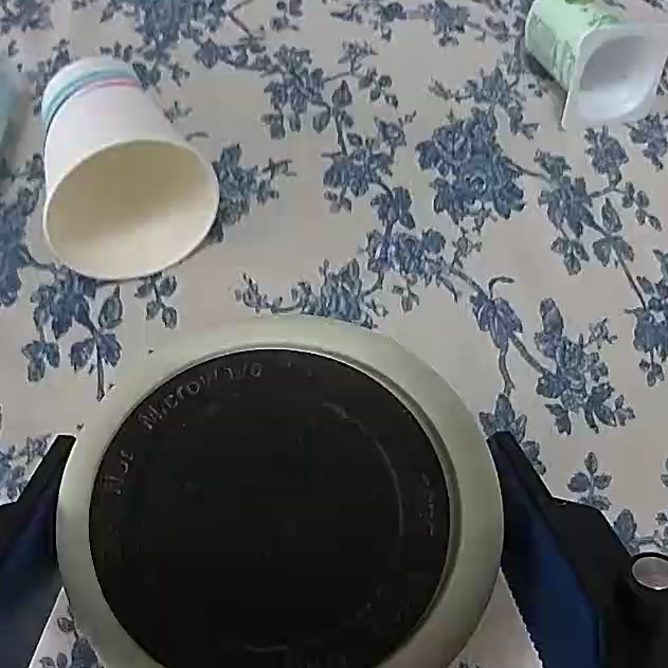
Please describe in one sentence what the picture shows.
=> A gripper is positioned around a round, pale object with a black base, while a white paper cup and a green and white plastic container lie on a floral tablecloth beyond it.
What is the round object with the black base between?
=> The two gripper jaws.
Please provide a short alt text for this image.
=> Gripper jaws around a round object with a dark base on a floral cloth.
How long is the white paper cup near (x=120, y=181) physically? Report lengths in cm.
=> 9.3 centimeters.
